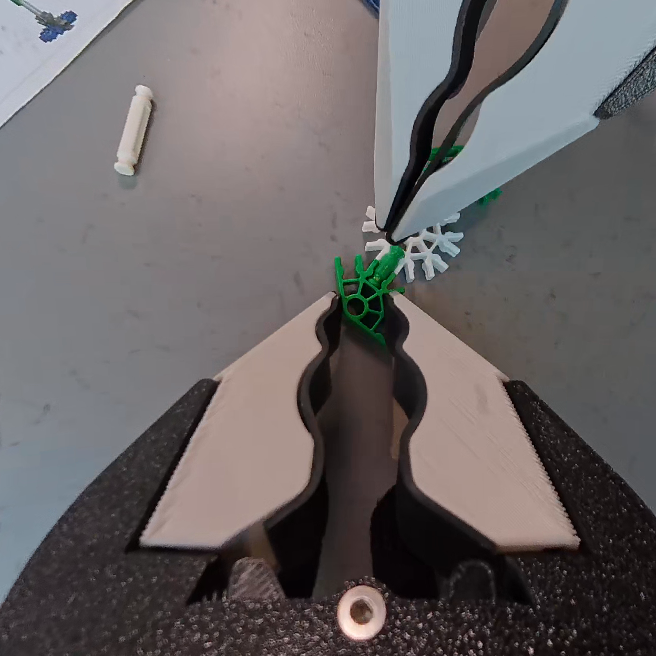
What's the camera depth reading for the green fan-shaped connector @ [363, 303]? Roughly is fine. Close to 15 cm.
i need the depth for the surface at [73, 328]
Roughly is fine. 15 cm or so.
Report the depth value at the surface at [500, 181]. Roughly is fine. Roughly 11 cm from the viewpoint.
